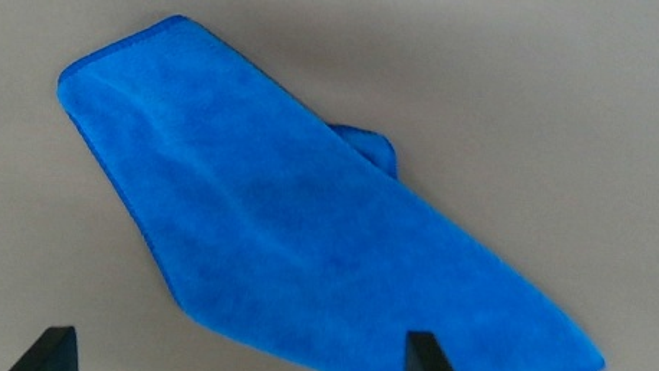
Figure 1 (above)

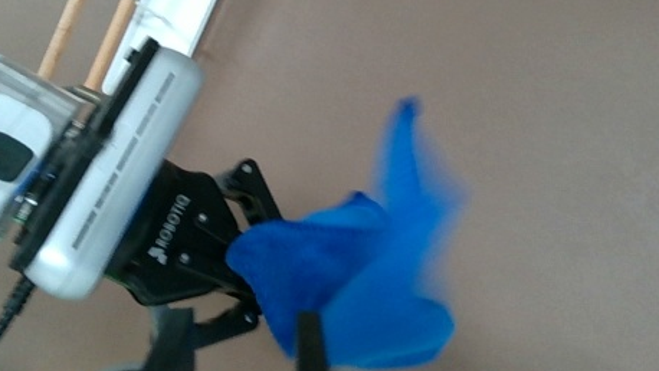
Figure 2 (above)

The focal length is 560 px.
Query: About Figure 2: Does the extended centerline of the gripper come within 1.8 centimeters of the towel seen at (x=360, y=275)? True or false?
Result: False.
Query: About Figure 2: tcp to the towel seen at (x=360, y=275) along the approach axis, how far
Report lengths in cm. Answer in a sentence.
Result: The towel seen at (x=360, y=275) lies ahead of the gripper tips, along the gripper axis, by 3.8 centimeters.
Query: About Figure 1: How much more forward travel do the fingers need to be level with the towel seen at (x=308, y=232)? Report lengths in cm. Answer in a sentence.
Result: Ignoring sideways offset, the towel seen at (x=308, y=232) is ahead of the fingertips along the gripper's axis by 16.9 centimeters.
